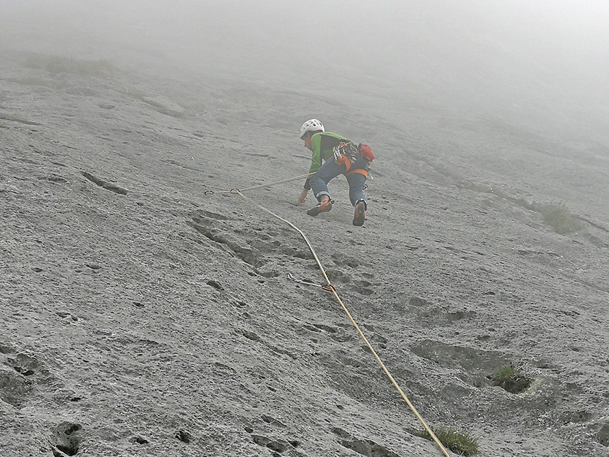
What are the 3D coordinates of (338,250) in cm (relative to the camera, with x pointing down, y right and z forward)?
(34, 52, 857)

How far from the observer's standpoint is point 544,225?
12.9 metres

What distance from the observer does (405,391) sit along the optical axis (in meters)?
5.78

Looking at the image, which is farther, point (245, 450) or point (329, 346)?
point (329, 346)

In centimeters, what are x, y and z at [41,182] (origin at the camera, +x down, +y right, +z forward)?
(-62, -354, 742)

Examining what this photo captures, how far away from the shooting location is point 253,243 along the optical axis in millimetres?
8004

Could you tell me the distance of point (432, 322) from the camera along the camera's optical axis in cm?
723

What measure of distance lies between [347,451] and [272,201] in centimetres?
675

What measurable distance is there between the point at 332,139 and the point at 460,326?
4.97m

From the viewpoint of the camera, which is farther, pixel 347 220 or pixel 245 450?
pixel 347 220

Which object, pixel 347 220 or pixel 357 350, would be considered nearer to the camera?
pixel 357 350

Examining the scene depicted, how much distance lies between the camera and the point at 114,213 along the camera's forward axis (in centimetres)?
725

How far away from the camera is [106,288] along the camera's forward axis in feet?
17.8

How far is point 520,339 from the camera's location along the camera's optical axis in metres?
6.71

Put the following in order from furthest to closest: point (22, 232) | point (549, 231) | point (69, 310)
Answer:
point (549, 231) → point (22, 232) → point (69, 310)

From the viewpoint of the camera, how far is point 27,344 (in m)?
4.16

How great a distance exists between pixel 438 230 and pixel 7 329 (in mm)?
8378

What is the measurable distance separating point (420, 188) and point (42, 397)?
11825mm

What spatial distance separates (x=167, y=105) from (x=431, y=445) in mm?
15934

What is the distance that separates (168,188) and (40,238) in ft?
11.4

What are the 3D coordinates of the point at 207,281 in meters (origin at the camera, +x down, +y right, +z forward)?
(0.60, -1.11, 6.28)

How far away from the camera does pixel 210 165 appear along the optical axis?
12090 millimetres

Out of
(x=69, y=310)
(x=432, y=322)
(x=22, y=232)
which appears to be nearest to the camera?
(x=69, y=310)
